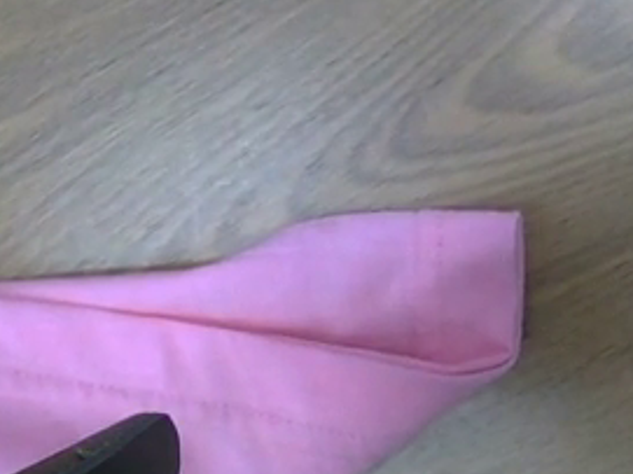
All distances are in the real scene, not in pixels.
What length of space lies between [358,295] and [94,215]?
6.4 centimetres

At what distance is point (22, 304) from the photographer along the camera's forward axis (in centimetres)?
22.4

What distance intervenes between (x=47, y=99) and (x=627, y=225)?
13.2 centimetres

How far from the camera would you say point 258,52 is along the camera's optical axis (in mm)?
208

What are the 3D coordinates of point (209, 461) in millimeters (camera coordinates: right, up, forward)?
(-24, -50, 209)

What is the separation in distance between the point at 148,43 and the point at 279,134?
0.114ft

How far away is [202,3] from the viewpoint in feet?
0.688

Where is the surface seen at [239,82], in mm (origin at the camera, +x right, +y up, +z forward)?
(-16, 33, 210)

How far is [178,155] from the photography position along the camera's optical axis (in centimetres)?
21.6

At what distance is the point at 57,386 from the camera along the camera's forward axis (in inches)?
8.76

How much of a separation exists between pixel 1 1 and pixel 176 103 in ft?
0.149

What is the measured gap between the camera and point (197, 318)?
0.717 ft

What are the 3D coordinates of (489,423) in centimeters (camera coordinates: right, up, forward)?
(3.9, -4.2, 20.5)

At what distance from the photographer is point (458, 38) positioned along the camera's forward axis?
19.5cm

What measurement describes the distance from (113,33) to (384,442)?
0.353ft

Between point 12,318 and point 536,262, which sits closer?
point 536,262

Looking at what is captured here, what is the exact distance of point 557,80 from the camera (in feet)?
0.625

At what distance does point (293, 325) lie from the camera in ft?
0.698

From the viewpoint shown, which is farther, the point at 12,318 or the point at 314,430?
the point at 12,318

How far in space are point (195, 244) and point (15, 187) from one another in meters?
0.045
